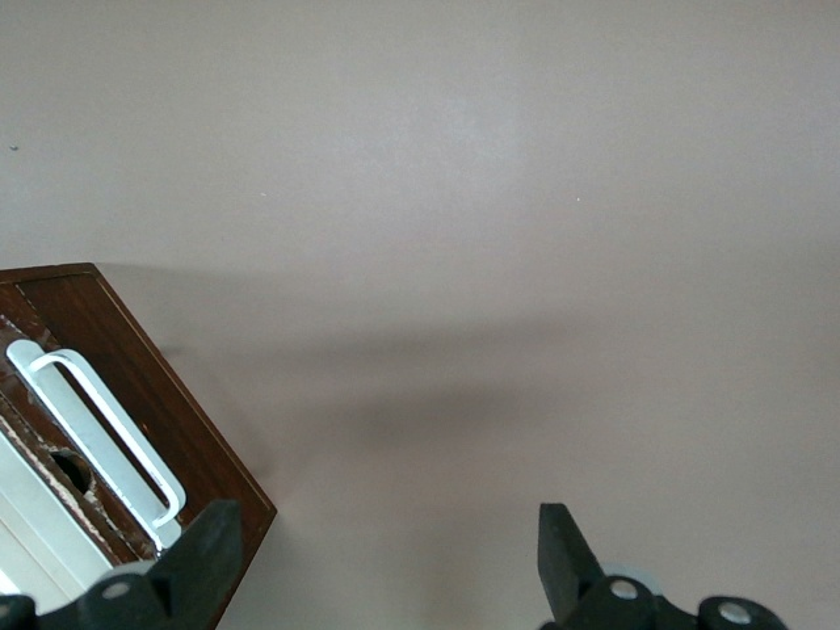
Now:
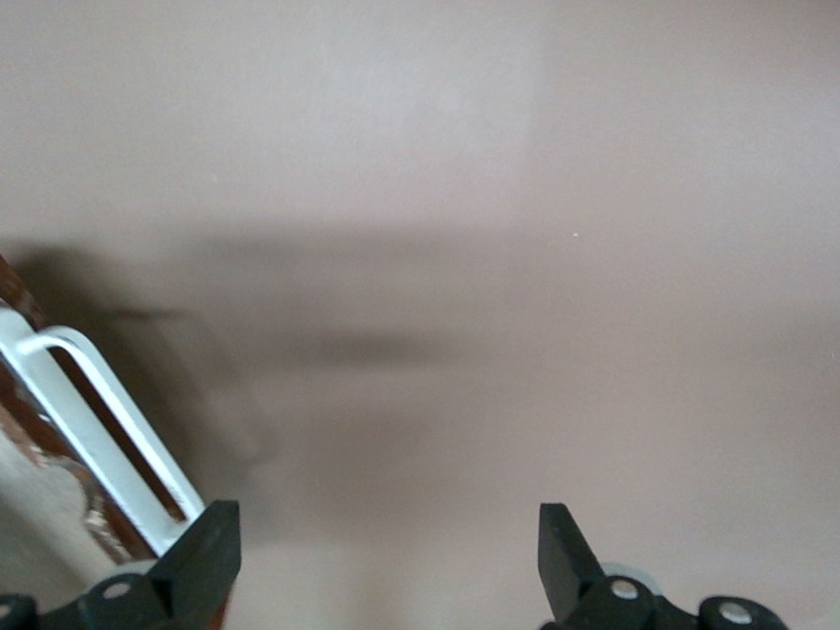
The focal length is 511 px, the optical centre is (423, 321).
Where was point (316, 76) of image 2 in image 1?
[335, 96]
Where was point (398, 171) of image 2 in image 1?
[411, 162]
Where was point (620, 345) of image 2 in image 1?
[648, 297]
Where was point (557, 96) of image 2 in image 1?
[539, 75]
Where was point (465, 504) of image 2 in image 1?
[522, 475]
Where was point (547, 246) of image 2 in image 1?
[557, 209]
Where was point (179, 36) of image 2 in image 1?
[229, 85]
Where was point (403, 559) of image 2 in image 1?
[470, 538]
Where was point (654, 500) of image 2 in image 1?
[722, 461]
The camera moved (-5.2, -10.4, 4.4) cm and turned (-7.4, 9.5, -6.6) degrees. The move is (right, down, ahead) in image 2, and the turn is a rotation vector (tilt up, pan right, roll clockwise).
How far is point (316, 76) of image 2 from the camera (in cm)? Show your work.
In image 1: (335, 96)
Lens distortion: small
Without the rotation = (335, 96) rotated by (7.4, -9.5, 6.6) degrees = (269, -15)
Shift in y = -15 - 76 = -91 px
Pixels from centre = -15 - 321 = -336 px
Depth = (focal length × move down - pixels from centre × move ahead) / shift = (511 × (-10.4) - (-336) × 4.4) / (-91) = (-5314.4 - (-1478.4)) / (-91) = -3836 / (-91) = 42.2 cm
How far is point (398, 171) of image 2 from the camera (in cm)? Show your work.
In image 1: (411, 162)
Lens distortion: small
Without the rotation = (411, 162) rotated by (7.4, -9.5, 6.6) degrees = (346, 78)
Shift in y = 78 - 171 = -93 px
Pixels from centre = 78 - 321 = -243 px
Depth = (focal length × move down - pixels from centre × move ahead) / shift = (511 × (-10.4) - (-243) × 4.4) / (-93) = (-5314.4 - (-1069.2)) / (-93) = -4245.2 / (-93) = 45.6 cm
